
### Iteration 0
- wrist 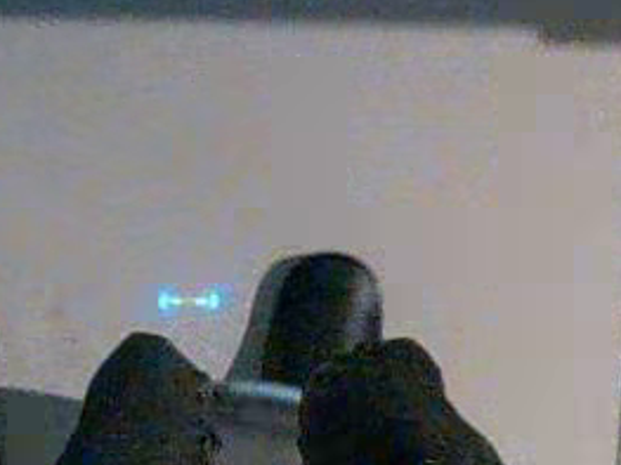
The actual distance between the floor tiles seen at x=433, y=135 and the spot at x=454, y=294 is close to 96 mm.
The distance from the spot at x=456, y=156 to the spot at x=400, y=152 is 34 mm.

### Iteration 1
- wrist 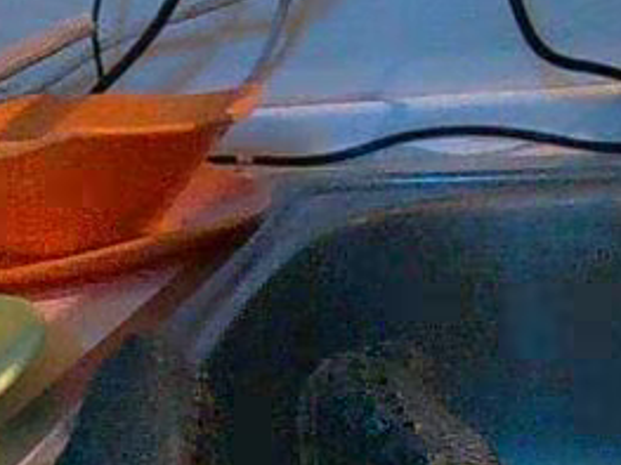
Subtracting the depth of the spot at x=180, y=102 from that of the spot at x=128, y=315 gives -146 mm.
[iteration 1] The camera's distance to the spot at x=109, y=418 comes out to 80 mm.

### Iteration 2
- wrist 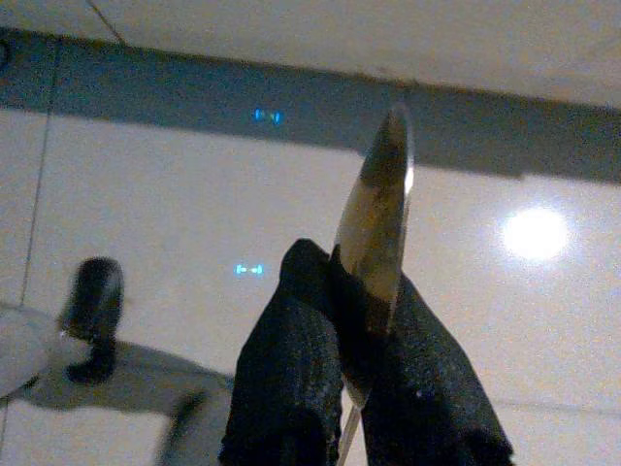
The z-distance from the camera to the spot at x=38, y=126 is 605 mm.
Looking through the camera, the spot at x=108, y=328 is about 575 mm away.

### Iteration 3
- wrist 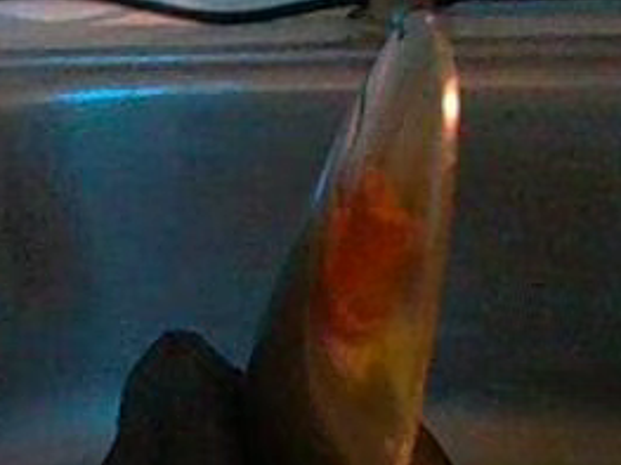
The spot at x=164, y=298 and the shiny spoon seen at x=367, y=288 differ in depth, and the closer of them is the shiny spoon seen at x=367, y=288.
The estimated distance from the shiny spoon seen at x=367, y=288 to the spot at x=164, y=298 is 317 mm.
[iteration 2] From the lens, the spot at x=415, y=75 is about 543 mm away.
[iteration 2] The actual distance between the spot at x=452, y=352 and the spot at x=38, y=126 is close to 722 mm.

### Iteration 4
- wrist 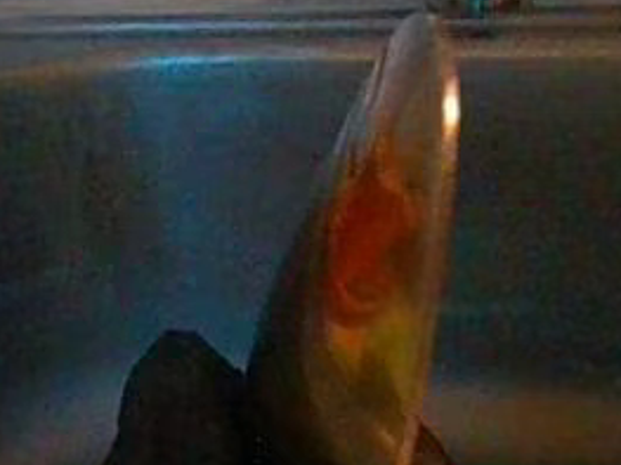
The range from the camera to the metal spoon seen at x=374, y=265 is 65 mm.
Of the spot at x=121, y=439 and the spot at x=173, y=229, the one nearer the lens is the spot at x=121, y=439.
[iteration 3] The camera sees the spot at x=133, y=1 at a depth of 416 mm.
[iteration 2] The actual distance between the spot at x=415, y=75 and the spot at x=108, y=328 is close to 576 mm.
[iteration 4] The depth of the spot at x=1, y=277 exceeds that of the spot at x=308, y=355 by 279 mm.
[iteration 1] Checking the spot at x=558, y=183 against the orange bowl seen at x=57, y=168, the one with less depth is the orange bowl seen at x=57, y=168.
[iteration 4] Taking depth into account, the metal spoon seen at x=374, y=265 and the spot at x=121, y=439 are 26 mm apart.
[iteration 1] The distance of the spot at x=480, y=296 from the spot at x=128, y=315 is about 202 mm.
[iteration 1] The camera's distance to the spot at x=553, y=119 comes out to 540 mm.
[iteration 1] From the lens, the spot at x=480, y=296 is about 482 mm away.
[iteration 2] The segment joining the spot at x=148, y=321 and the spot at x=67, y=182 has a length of 251 mm.
